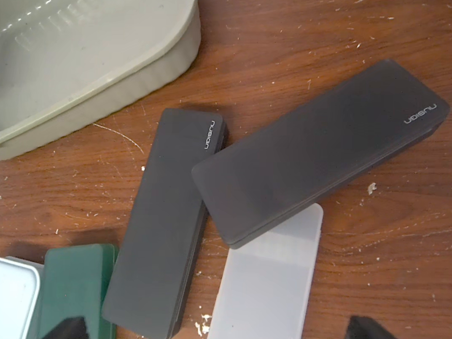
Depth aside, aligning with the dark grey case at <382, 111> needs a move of 5.3 inches right and 1.2 inches up.
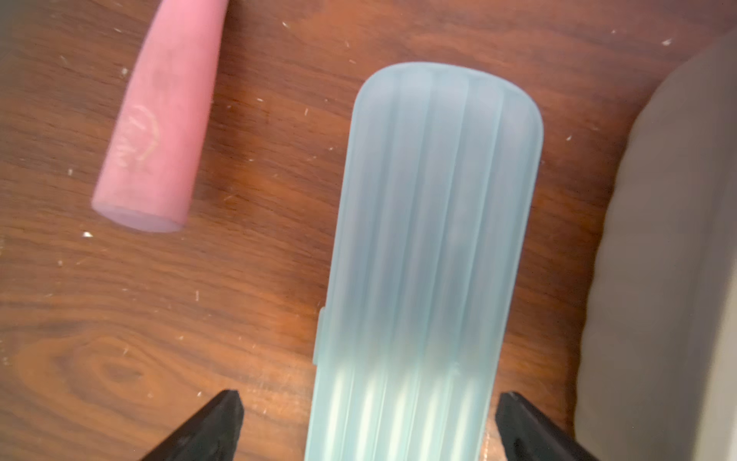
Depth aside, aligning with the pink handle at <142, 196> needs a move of 3.0 inches left and 2.4 inches up.
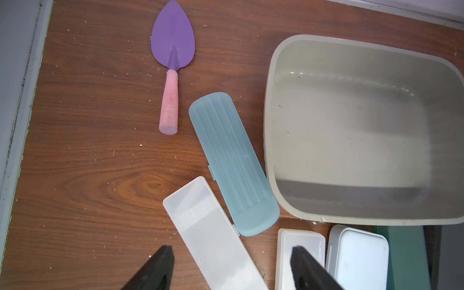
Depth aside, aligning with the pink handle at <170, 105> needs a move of 3.7 inches left and 1.5 inches up.
